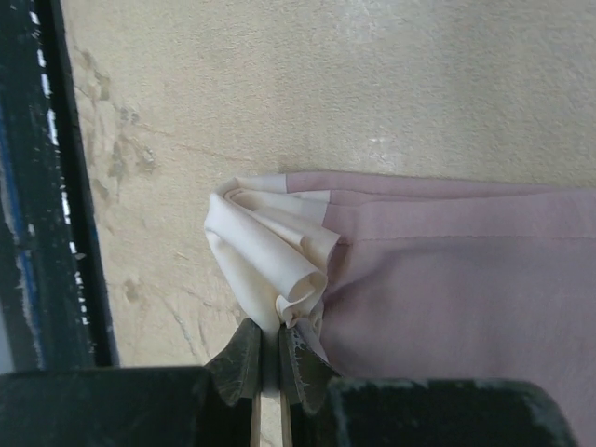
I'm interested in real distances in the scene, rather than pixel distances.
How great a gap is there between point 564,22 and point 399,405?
0.11m

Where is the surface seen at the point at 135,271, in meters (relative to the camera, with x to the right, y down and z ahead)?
(-0.086, 0.025, 0.210)

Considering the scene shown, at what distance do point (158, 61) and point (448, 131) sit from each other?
0.12 meters

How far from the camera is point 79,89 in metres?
0.20

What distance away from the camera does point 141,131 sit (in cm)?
18.6

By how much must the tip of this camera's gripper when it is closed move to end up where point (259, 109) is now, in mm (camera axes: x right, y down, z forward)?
(-5, -80, 4)

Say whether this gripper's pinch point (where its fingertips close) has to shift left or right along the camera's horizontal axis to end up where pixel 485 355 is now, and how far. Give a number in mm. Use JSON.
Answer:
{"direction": "right", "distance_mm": 66}

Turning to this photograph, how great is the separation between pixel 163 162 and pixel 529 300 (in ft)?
0.49

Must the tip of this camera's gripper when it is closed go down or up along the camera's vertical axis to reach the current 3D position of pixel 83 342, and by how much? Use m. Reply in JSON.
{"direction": "down", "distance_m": 0.037}

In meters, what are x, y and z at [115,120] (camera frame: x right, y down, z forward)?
(-0.090, -0.051, 0.194)

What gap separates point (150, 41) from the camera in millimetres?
171

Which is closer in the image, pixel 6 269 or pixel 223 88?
pixel 223 88

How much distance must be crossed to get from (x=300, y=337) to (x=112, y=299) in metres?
0.15

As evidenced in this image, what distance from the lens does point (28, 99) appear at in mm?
225

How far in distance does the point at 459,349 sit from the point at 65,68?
8.94 inches

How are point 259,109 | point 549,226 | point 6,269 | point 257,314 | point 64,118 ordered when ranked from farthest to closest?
1. point 6,269
2. point 64,118
3. point 259,109
4. point 257,314
5. point 549,226

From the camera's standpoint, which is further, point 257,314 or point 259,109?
point 259,109

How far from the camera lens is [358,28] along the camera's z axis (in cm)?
12.5

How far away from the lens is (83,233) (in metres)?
0.23

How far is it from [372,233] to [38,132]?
20.7 cm

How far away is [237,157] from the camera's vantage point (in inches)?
6.24

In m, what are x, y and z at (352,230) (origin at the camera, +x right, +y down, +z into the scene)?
(0.017, 0.002, 0.132)

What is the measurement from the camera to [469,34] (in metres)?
0.11

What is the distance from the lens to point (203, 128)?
6.50 inches

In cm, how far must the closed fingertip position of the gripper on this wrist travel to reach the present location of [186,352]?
7.7

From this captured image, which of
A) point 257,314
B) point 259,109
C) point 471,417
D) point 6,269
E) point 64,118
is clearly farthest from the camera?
point 6,269

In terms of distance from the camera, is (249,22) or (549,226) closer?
(549,226)
